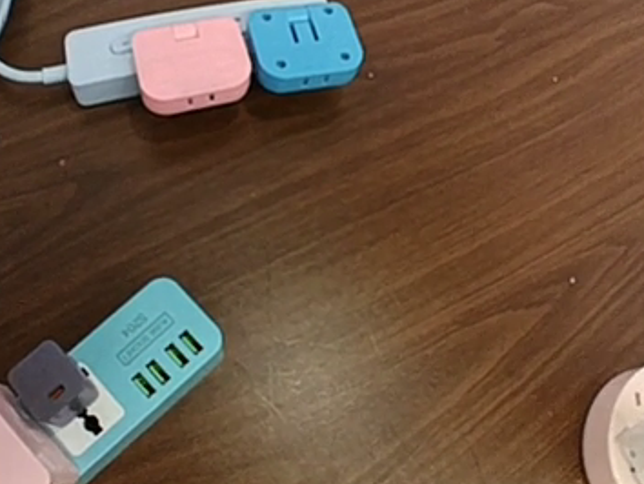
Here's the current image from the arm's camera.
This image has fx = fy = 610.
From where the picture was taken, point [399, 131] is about 39 centimetres away.
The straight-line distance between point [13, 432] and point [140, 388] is 8 centimetres.
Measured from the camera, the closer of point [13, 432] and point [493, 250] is point [13, 432].
